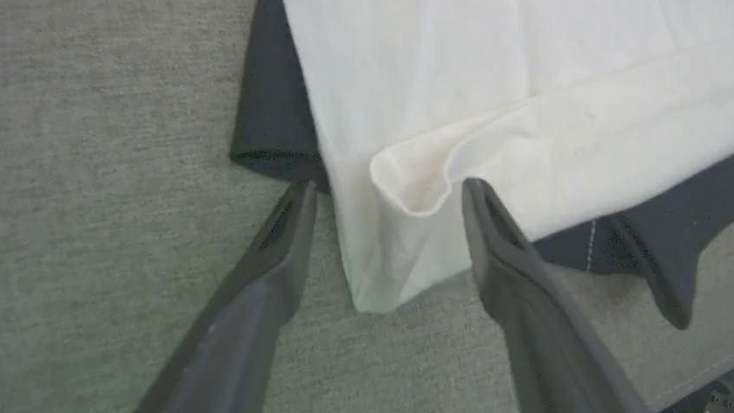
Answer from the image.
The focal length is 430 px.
| the spot at (607, 5) range from camera | 173 millimetres |
| Distance (the spot at (519, 51), the spot at (104, 122)) | 143 millimetres |
| the spot at (104, 122) camera distance | 120 millimetres |
| closer to camera (the spot at (719, 195) vs the spot at (519, 51)) | the spot at (519, 51) |
